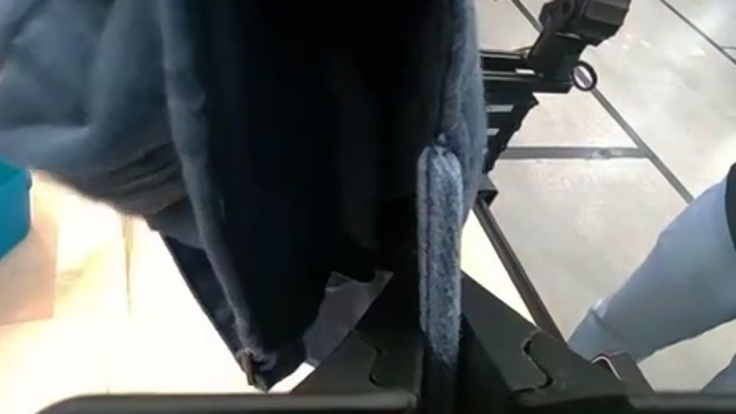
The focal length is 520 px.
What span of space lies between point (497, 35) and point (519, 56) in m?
2.221

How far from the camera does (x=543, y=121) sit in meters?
2.398

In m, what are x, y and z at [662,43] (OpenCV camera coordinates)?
(2.049, -1.138, 3.481)

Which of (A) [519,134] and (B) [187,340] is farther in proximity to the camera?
(A) [519,134]

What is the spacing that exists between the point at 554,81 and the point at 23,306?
0.712 metres

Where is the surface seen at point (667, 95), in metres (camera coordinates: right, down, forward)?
(1.768, -0.657, 2.958)

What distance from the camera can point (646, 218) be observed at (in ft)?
6.913

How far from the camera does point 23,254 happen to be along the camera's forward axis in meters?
0.386

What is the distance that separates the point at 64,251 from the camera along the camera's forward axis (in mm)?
396

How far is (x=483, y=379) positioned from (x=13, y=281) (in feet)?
1.323

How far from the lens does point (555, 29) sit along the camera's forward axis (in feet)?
2.344

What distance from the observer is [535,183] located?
2.061 metres

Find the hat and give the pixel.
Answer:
[440, 235]

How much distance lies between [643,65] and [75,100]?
3625 millimetres

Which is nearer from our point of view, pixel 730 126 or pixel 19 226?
pixel 19 226

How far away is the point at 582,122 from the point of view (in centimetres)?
248.3

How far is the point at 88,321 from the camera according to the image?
0.366 metres

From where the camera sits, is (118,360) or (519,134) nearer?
(118,360)
